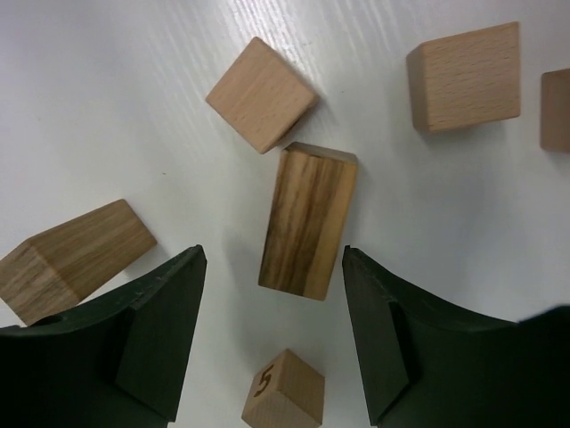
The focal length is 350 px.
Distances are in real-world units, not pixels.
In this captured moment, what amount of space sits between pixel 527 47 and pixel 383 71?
2.11 inches

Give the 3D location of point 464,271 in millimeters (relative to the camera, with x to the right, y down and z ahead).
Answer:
(82, 27, 162)

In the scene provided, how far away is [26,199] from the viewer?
188 mm

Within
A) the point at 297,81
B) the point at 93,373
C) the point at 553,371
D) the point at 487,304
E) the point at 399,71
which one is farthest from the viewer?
the point at 487,304

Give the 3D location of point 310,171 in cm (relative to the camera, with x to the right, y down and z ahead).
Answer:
(0.8, -1.6, 13.1)

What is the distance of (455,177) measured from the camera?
15.0 centimetres

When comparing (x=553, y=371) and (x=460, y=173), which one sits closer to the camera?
(x=553, y=371)

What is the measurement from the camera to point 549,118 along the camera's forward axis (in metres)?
0.13

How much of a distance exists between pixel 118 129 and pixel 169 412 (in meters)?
0.13

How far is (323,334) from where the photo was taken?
0.605 ft

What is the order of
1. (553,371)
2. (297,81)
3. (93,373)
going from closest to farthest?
(553,371) → (93,373) → (297,81)

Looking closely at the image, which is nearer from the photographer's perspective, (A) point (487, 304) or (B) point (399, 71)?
(B) point (399, 71)

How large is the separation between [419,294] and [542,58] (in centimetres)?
11.0

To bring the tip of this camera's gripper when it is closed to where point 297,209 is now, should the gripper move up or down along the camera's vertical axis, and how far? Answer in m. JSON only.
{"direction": "up", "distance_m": 0.020}

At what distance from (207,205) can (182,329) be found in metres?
0.07

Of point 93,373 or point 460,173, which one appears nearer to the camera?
point 93,373

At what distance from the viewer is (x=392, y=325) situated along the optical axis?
0.08m

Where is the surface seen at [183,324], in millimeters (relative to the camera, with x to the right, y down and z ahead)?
(-37, 38, 121)

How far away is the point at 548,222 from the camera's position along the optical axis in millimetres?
150

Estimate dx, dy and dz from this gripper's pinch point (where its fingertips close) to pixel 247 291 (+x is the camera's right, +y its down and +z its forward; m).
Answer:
(-0.015, 0.022, 0.035)

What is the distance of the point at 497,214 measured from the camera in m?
0.15

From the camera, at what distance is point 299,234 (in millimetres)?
139

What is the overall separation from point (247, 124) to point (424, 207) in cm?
8.7

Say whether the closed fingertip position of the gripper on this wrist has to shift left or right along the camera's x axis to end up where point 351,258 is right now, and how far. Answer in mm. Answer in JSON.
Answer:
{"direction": "right", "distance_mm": 31}

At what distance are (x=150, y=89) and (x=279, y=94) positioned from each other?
7.2cm

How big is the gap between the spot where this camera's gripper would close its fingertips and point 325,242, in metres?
0.03

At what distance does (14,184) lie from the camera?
18.7 cm
